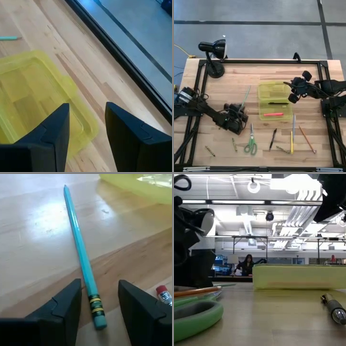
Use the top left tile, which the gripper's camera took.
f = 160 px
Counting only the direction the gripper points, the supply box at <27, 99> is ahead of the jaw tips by 18.2 cm.
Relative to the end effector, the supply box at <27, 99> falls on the left.
